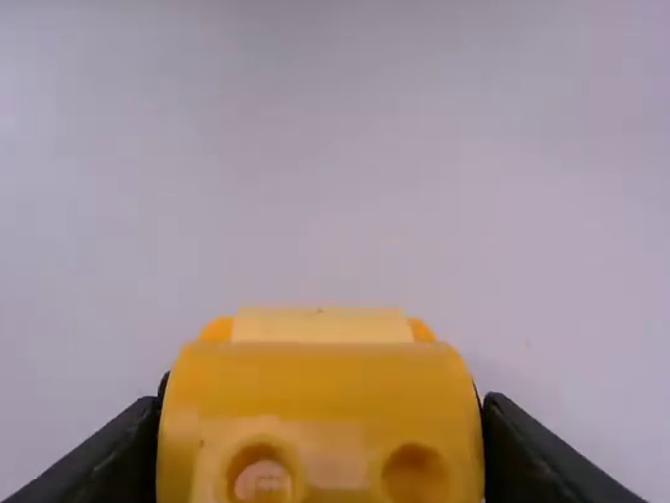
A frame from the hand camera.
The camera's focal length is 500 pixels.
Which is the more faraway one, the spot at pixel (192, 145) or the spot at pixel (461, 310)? The spot at pixel (192, 145)
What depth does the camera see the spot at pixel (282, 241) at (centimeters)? 14 centimeters
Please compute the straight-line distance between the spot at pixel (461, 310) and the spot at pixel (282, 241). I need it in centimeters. 5 centimeters
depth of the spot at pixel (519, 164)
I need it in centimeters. 17 centimeters
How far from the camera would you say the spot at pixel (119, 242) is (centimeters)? 14 centimeters
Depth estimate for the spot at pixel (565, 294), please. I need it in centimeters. 14 centimeters
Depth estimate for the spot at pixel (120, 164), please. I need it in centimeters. 16 centimeters
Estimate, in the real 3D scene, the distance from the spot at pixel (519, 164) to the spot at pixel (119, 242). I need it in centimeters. 13 centimeters
